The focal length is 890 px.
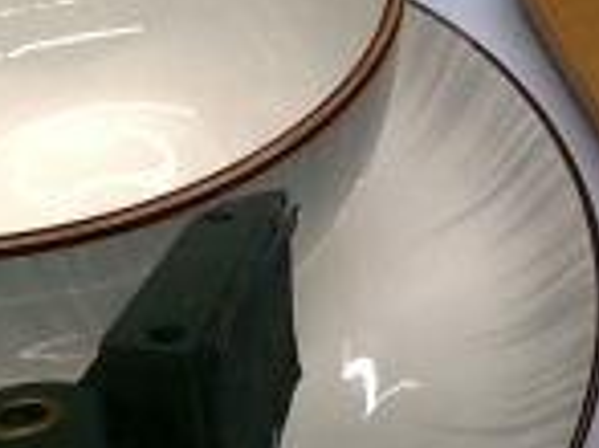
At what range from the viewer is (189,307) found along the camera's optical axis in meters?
0.079

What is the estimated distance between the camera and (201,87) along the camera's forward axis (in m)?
0.184

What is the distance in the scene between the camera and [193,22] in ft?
0.603

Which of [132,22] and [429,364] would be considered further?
[132,22]

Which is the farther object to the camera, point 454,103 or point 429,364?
point 454,103

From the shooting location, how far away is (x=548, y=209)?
16.5cm

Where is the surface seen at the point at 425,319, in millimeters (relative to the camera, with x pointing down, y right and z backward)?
(19, 25, -170)

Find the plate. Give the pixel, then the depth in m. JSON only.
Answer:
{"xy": [482, 303], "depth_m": 0.167}

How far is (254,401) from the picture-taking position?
8.5 cm

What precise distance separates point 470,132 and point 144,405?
0.125 m

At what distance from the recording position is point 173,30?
7.29 inches

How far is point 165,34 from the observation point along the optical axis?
0.609ft

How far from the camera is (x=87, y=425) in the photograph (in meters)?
0.071

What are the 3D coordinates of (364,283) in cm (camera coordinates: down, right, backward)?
(1.2, 1.4, -18.0)

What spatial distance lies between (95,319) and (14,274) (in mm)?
14

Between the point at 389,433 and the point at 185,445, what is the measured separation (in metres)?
0.087

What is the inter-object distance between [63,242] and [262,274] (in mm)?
28

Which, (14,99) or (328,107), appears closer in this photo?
(328,107)
